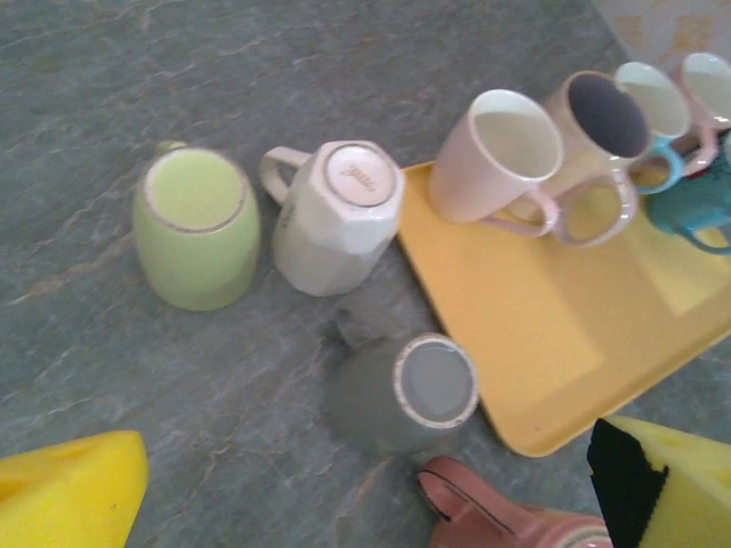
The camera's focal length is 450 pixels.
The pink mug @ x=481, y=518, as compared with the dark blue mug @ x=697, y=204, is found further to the left in the image.
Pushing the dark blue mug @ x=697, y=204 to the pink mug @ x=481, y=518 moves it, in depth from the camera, closer
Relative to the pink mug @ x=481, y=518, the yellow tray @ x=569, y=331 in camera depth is farther.
